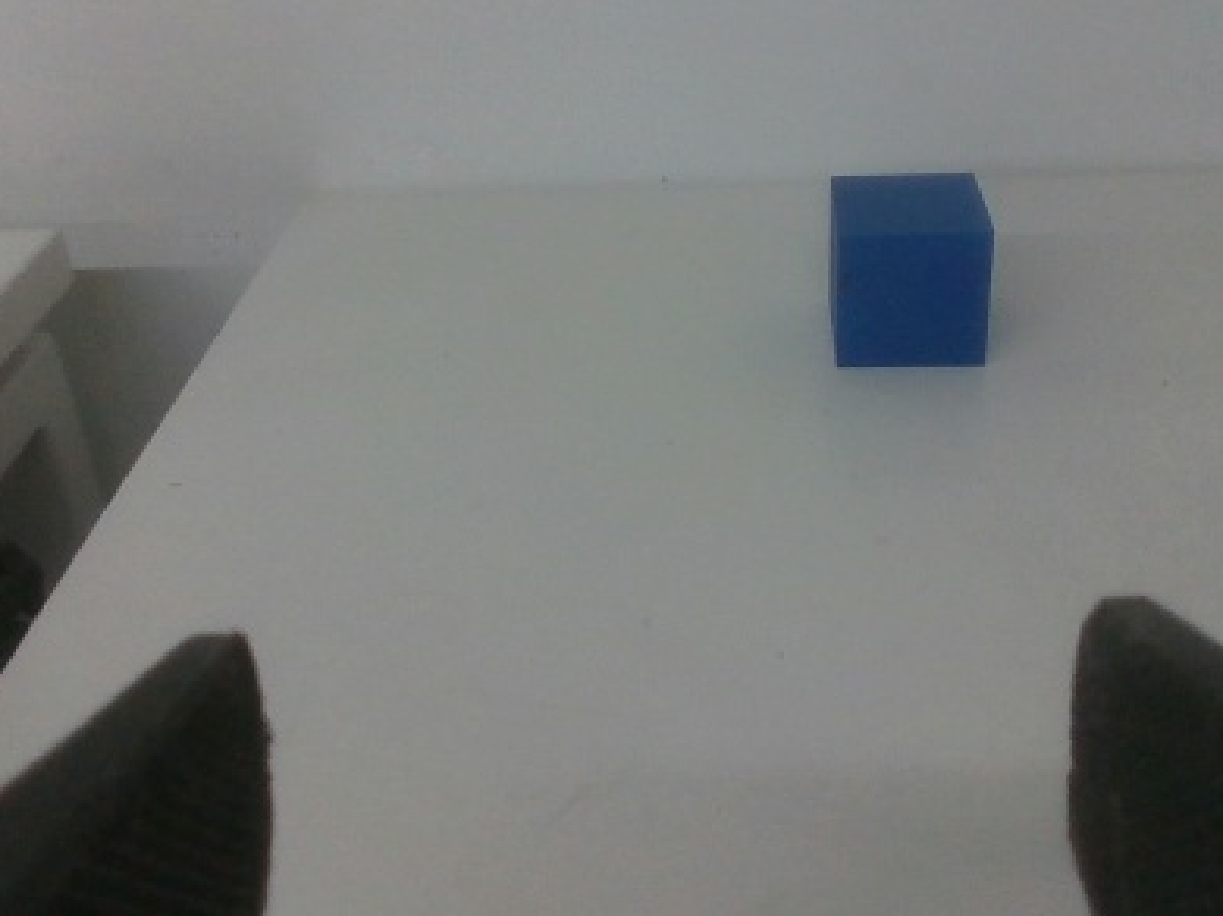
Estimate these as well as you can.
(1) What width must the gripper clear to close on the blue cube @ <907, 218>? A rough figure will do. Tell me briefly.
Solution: Around 5 centimeters, I'd say.
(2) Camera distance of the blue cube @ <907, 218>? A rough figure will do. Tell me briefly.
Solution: It's about 46 centimeters away.
